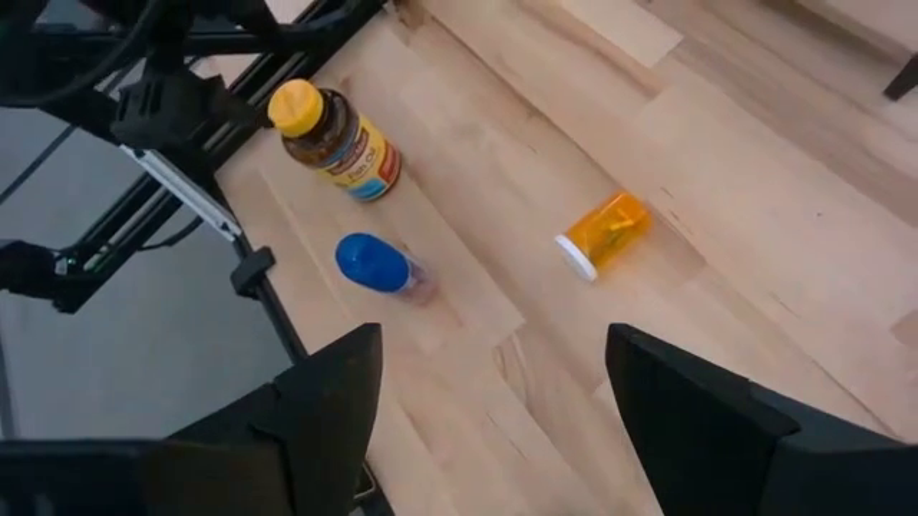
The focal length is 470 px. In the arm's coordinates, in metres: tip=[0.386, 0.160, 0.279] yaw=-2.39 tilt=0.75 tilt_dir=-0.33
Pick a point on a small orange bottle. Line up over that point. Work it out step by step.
Small orange bottle: pixel (613, 224)
Going straight down, the gripper lands at: (617, 381)
Gap right in the image ~ 0.011 m
Gap up in the image ~ 0.117 m
Image right, in the arm's axes = (cos(yaw), sin(yaw)) = (cos(-2.39), sin(-2.39)) = (-0.731, -0.683)
Image up, in the arm's axes = (-sin(yaw), cos(yaw)) = (0.683, -0.731)
Move = gap right * image right + gap up * image up = 0.011 * (-0.731, -0.683) + 0.117 * (0.683, -0.731) = (0.072, -0.093) m
Goal = tip + move = (0.386, 0.160) + (0.072, -0.093) = (0.458, 0.067) m
Length of the move = sqrt(0.072**2 + (-0.093)**2) = 0.118 m
Lined up before moving (within 0.02 m)? 0.118 >= 0.02, so no
